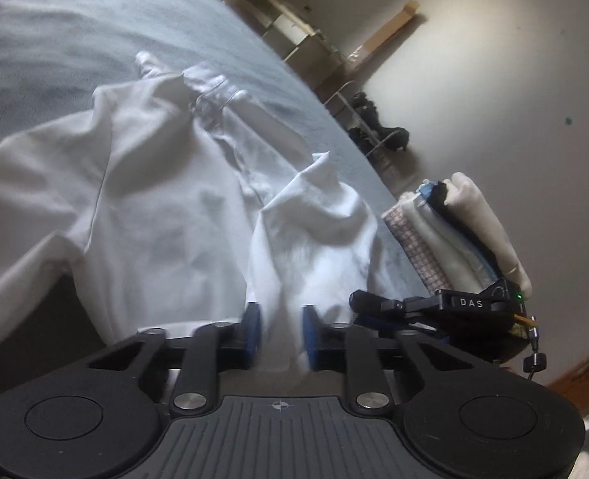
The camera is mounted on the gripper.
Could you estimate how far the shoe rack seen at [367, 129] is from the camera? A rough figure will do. Approximately 166 cm.
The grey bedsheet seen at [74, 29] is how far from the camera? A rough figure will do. Approximately 24 cm.
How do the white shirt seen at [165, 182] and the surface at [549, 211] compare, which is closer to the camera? The white shirt seen at [165, 182].
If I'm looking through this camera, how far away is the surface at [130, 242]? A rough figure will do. Approximately 17 cm.
